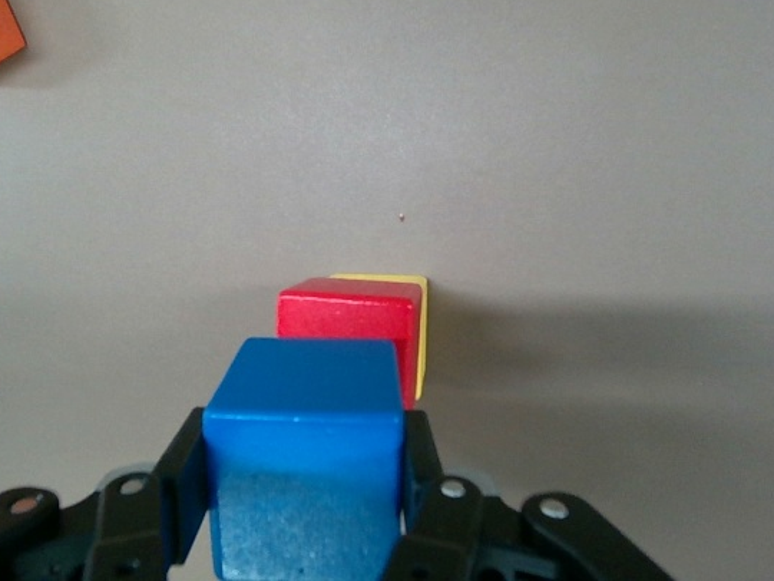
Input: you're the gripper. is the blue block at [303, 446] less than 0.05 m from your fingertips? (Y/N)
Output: Y.
